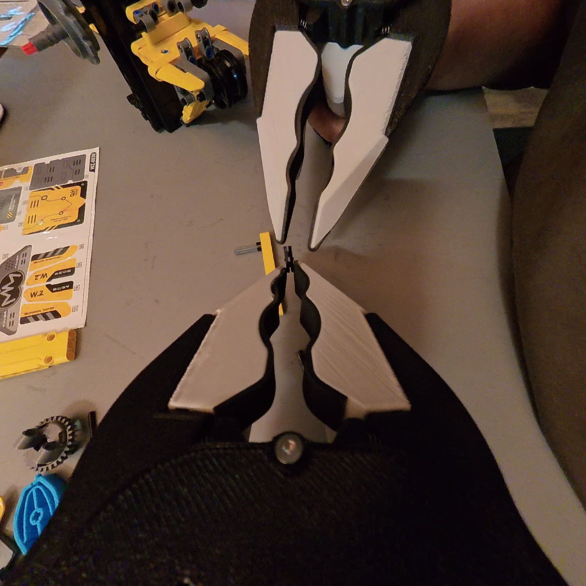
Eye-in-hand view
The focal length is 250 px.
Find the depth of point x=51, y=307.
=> around 19.3 centimeters
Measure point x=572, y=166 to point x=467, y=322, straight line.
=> around 10.5 centimeters
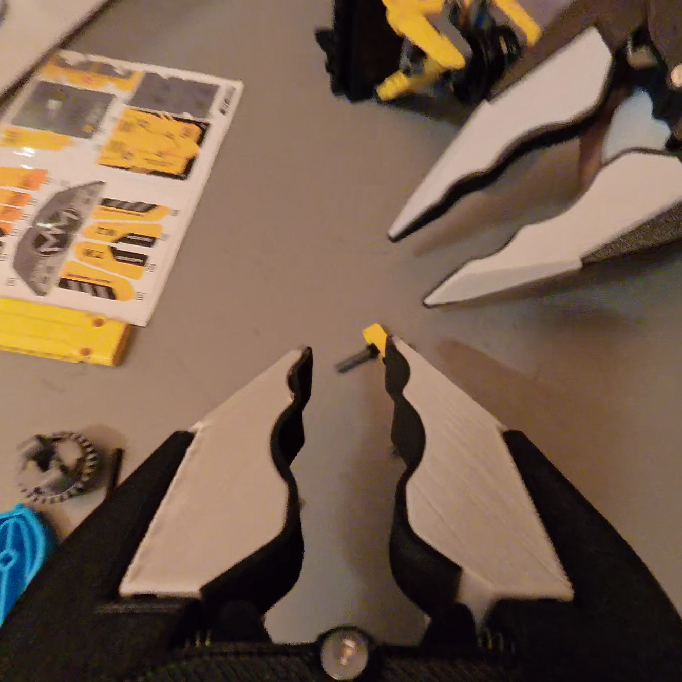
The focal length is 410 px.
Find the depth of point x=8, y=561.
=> around 15.1 centimeters
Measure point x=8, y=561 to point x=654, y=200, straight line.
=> around 27.4 centimeters
